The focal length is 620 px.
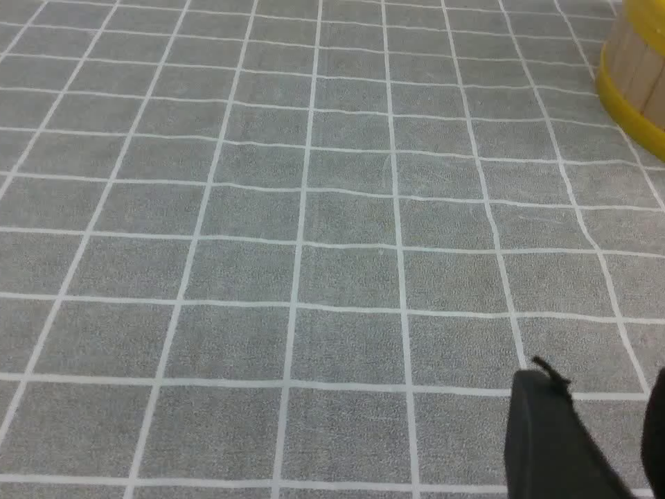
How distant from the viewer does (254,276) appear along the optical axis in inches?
10.14

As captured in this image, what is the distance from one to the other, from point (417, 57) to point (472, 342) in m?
0.229

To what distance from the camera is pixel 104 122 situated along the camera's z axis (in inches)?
12.76

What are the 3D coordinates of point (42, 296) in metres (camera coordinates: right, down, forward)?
(-0.109, 0.018, 0.242)

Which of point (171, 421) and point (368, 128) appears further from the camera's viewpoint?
point (368, 128)

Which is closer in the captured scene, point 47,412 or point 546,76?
point 47,412

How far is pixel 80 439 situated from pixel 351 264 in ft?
0.399

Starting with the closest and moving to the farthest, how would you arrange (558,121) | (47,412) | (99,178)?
(47,412) → (99,178) → (558,121)

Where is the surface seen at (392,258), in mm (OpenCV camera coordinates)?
(26, 4, 272)

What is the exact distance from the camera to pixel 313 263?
266 millimetres

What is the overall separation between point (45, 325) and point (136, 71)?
0.596 ft

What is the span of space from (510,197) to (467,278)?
0.214ft

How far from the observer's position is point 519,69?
0.406 metres

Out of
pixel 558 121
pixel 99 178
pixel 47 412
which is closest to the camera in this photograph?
pixel 47 412

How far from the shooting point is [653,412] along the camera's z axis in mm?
107

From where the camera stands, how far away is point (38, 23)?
0.390 meters

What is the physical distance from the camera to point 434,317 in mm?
250

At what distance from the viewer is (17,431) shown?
0.203 metres

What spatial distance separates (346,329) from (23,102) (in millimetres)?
214

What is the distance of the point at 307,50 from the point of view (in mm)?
398

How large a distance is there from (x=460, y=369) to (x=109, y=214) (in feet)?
0.533

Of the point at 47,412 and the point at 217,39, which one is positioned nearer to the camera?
the point at 47,412

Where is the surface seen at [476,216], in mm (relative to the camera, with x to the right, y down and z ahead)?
(69, -16, 297)
